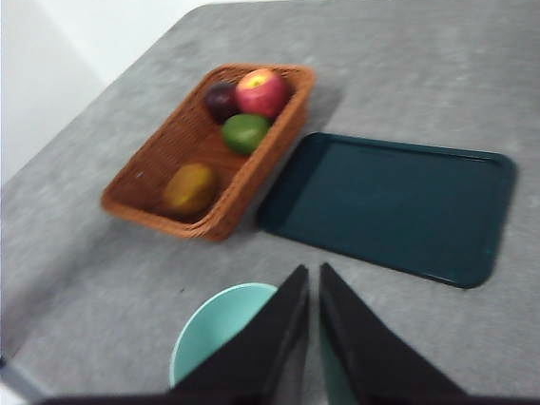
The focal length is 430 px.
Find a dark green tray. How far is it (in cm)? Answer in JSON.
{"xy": [414, 209], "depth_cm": 45.6}
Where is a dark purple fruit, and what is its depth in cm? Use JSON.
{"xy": [221, 95], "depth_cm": 59.8}
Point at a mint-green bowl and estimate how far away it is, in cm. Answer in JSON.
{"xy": [219, 319], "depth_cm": 40.1}
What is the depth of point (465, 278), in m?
0.39
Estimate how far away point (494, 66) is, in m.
0.57
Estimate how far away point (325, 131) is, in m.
0.58
